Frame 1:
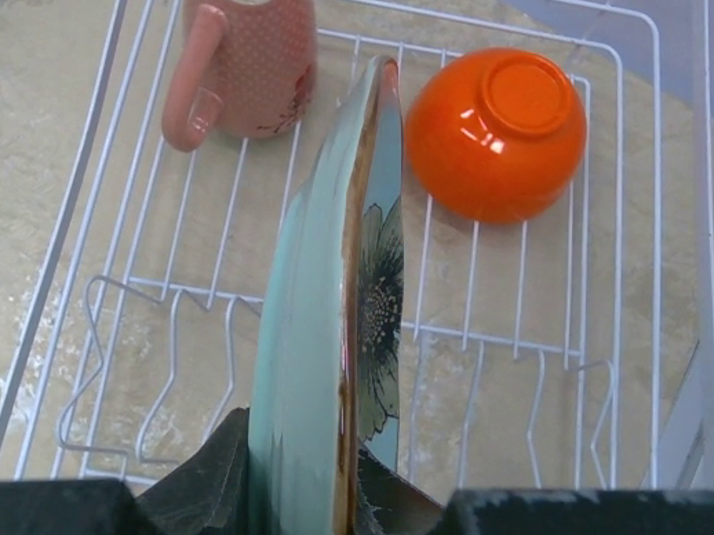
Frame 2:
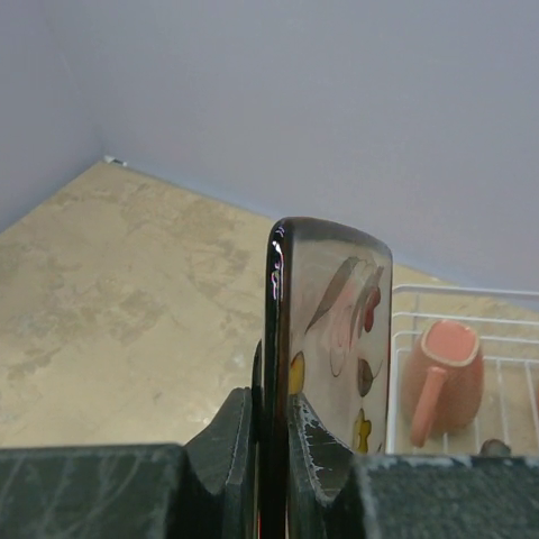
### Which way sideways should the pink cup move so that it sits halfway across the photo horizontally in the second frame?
Left.

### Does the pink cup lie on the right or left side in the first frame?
Left.

